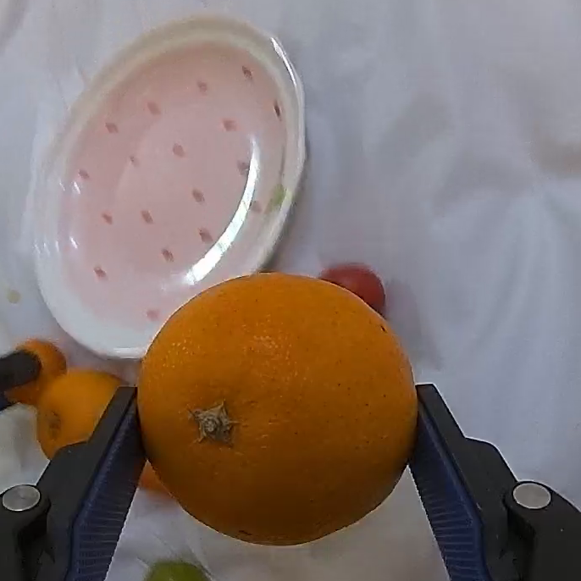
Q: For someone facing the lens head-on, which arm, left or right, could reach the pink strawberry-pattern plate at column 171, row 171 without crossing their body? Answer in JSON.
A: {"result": "right"}
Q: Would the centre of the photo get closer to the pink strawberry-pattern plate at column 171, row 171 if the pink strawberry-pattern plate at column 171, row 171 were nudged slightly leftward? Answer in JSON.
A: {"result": "no"}
